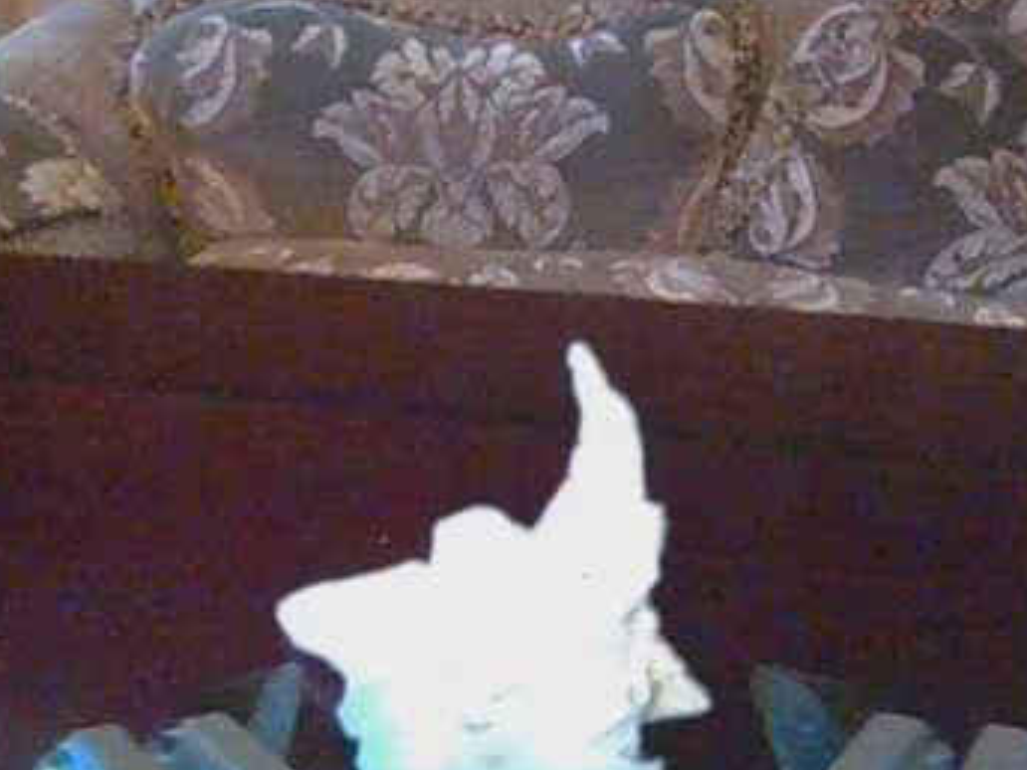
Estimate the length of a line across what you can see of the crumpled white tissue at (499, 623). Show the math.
Physical span ≈ 6.8 cm
Edges: (342, 697), (661, 549)
Span in pixels = √((661 − 342)² + (697 − 549)²) = 352 px
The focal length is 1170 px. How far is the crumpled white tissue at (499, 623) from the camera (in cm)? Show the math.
Depth = focal length × physical span / span in pixels = 1170 × 6.8 / 352 = 22.6 cm
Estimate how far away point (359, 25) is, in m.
1.28
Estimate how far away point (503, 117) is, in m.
1.27
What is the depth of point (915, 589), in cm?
25.8
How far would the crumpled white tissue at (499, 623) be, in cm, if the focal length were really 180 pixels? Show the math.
Depth = focal length × physical span / span in pixels = 180 × 6.8 / 352 = 3.5 cm
